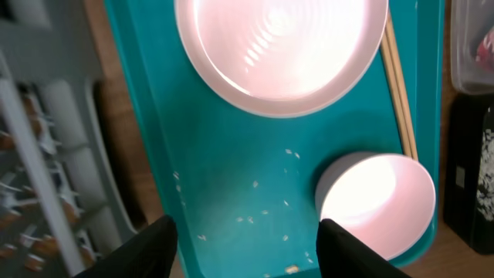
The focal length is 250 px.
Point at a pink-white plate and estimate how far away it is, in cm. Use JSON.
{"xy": [282, 52], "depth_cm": 24.0}
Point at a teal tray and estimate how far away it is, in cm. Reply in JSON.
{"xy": [218, 145], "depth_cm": 25.8}
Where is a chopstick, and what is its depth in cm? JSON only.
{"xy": [388, 43], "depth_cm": 24.6}
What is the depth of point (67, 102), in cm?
18.3
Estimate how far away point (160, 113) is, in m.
0.244
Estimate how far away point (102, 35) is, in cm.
22.4
